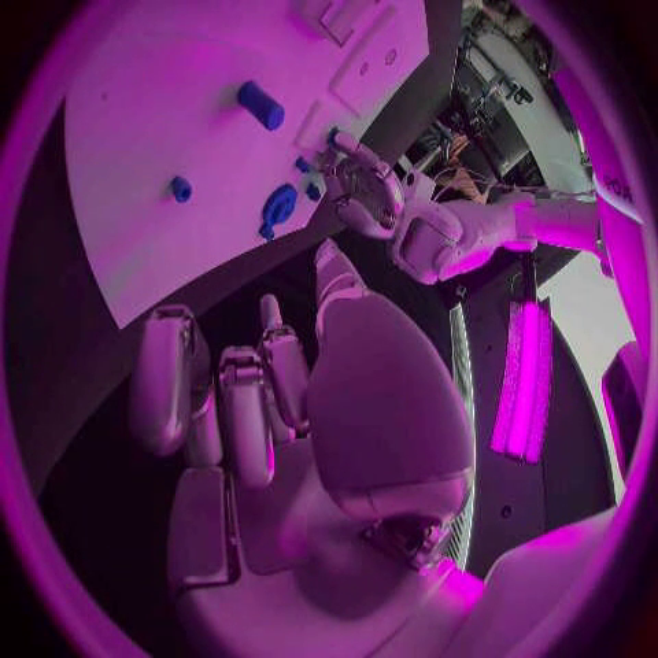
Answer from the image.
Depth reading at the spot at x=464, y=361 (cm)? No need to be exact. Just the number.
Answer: 170
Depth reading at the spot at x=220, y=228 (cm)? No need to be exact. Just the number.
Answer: 19
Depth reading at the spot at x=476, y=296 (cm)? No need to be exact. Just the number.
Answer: 203
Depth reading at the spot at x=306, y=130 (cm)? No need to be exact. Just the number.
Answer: 16
